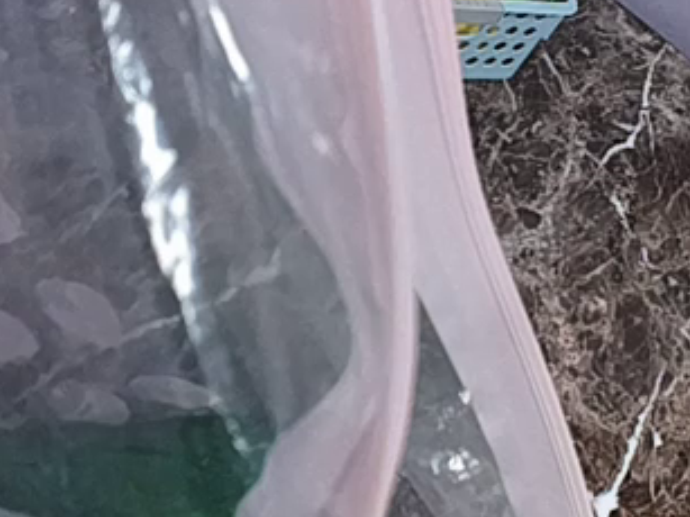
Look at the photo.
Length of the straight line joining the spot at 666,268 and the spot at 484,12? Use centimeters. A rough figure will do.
20 cm
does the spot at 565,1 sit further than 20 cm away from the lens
yes
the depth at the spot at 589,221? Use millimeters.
478 mm
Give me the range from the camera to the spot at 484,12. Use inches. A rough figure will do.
17 in
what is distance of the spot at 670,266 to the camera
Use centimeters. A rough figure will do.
48 cm
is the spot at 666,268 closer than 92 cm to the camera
yes
